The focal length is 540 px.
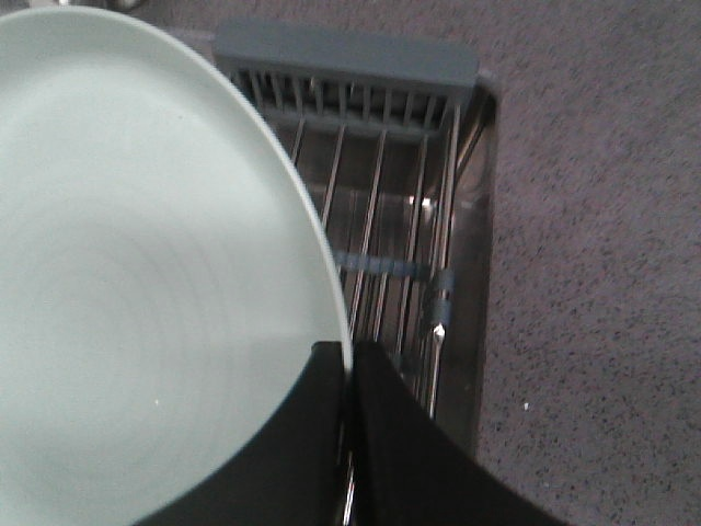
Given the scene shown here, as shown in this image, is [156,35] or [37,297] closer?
[156,35]

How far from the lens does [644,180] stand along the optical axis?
354mm

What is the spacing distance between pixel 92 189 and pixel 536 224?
0.266 m

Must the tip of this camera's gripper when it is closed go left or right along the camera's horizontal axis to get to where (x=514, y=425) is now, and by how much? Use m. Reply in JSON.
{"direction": "right", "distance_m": 0.090}

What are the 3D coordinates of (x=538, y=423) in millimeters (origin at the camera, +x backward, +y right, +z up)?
(-301, 103, -95)

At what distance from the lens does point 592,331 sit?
31.9cm

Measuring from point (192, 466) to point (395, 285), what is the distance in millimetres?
275

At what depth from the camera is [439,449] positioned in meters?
0.077

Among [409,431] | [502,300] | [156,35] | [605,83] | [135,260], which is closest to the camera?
[409,431]

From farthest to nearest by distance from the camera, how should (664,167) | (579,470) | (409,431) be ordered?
(664,167) > (579,470) > (409,431)

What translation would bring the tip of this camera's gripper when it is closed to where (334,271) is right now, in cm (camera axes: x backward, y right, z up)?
(-1.3, -0.4, 2.5)

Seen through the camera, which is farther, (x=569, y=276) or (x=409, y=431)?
(x=569, y=276)

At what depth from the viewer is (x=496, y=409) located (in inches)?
11.97

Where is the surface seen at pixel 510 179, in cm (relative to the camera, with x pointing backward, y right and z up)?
(-35.5, 10.5, 4.6)

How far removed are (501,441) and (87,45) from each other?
0.267m

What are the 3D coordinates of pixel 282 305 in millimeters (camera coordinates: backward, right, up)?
(-141, -18, -14)

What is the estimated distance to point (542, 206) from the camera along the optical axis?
348mm

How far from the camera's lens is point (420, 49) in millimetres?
390

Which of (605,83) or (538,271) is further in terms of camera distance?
(605,83)

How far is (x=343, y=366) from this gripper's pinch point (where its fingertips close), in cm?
1.8

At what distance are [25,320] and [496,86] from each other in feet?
1.064

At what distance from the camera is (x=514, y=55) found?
1.284ft

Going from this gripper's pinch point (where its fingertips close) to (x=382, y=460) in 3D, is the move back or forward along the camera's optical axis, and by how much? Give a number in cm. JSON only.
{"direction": "back", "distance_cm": 4.7}

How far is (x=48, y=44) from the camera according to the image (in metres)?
0.151

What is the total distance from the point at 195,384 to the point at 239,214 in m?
0.048

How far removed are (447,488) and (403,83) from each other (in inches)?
13.99

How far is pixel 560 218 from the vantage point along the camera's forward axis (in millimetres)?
345
